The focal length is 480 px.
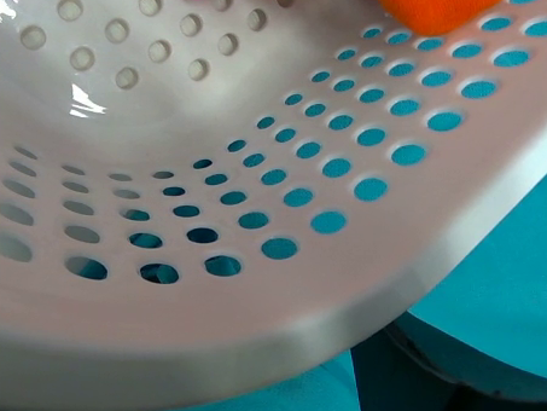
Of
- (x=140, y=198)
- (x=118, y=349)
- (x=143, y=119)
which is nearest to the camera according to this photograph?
(x=118, y=349)

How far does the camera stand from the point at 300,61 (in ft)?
0.50

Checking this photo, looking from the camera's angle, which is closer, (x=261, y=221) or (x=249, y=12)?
(x=261, y=221)

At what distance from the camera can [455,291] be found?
223 mm

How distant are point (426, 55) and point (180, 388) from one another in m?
0.10

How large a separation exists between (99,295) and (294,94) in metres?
0.09

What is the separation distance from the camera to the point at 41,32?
123 mm

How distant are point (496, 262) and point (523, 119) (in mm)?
158

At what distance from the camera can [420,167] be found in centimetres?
9.7

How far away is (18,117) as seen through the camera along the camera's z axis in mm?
119

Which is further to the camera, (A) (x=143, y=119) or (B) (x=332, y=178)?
(A) (x=143, y=119)

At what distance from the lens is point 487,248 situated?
22.6cm

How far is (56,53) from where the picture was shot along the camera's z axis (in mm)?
125

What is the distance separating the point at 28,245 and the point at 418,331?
0.07 m

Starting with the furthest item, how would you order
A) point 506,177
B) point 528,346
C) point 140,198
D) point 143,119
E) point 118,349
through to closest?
point 528,346, point 143,119, point 140,198, point 506,177, point 118,349

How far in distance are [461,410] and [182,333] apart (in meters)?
0.04

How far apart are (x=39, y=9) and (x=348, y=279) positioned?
0.340 ft

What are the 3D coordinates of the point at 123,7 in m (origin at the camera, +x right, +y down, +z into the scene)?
(-0.040, -0.053, 0.130)

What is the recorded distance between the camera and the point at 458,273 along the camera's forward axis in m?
0.22

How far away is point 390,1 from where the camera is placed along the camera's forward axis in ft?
0.37

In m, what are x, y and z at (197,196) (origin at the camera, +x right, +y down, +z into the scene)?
(-0.018, -0.002, 0.114)

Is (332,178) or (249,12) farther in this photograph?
(249,12)

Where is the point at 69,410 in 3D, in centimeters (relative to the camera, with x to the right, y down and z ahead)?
(-2.7, 2.7, 6.0)
